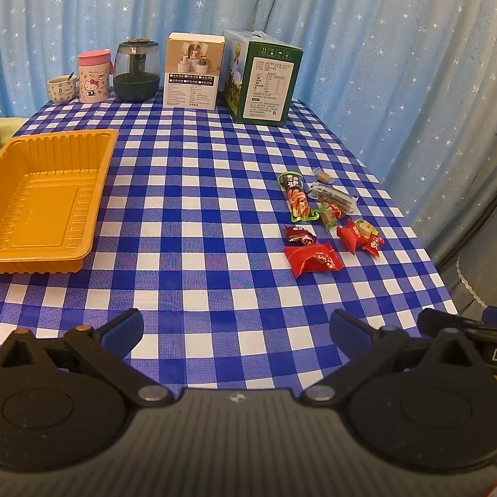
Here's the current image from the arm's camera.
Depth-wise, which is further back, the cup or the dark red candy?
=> the cup
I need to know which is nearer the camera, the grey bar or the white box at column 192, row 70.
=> the grey bar
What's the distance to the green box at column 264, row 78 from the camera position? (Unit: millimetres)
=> 560 mm
